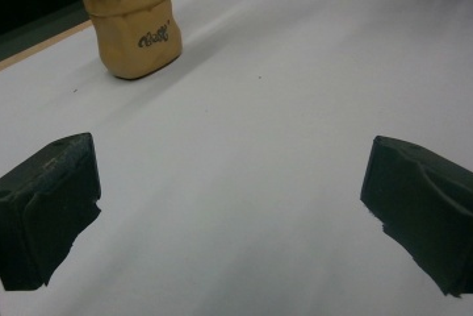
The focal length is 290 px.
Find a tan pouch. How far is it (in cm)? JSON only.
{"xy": [135, 25], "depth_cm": 24.7}
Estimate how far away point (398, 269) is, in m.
0.123
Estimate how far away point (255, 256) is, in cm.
13.6
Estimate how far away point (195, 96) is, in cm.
24.3
